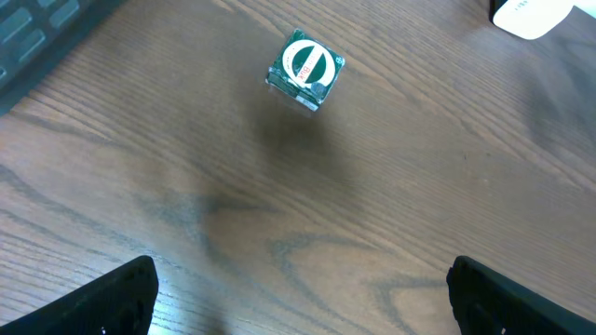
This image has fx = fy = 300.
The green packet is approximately 2.4 in in width.
